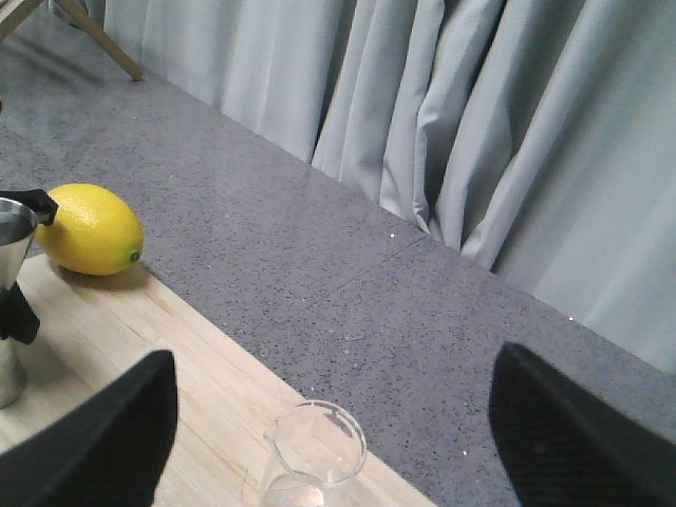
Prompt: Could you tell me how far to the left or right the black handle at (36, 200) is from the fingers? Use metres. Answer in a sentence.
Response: The TCP must translate sideways to align with the black handle at (36, 200), by 0.186 m to the left.

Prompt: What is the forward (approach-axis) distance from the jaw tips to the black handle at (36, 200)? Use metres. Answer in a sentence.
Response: In the gripper's forward direction, the gap from the tips to the black handle at (36, 200) measures 0.215 m.

